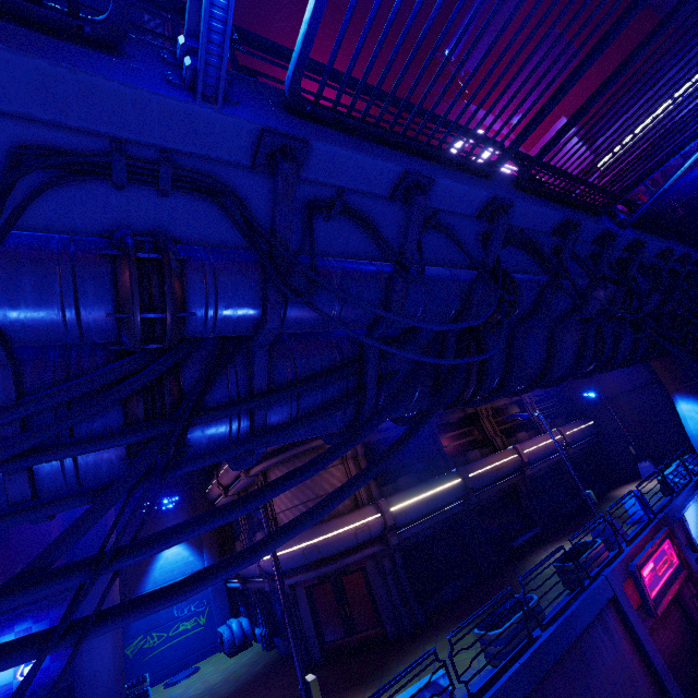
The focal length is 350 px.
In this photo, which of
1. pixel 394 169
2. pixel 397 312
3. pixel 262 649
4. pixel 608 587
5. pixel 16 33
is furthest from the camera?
pixel 262 649

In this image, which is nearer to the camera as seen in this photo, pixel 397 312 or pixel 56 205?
pixel 56 205

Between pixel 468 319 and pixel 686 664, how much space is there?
16.5 meters

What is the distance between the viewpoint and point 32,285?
2404 mm

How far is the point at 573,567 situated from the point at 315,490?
380 inches

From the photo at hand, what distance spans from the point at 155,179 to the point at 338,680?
50.9 feet

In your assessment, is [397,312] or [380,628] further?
[380,628]

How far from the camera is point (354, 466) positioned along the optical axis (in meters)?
15.8

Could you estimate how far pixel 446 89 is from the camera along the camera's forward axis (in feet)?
10.7

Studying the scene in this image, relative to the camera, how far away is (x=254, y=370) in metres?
3.63

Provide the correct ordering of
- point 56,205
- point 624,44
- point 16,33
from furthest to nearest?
point 624,44 > point 56,205 > point 16,33

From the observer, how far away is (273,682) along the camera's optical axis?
13.6 meters

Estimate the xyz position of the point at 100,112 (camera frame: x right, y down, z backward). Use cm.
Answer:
(-161, -154, -227)

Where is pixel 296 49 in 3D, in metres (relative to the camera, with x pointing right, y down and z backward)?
(-0.40, -2.25, -2.62)

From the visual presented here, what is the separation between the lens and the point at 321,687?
11.8 meters

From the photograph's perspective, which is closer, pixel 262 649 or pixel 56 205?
pixel 56 205

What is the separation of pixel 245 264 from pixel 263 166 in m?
0.86

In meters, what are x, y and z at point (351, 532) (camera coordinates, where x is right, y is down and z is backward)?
(0.11, 7.17, -13.61)

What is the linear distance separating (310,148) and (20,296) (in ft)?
7.94

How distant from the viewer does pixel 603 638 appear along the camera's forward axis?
10.2 m

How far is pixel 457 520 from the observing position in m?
16.9

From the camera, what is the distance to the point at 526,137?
4.10m

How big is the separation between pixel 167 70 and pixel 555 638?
1347 centimetres
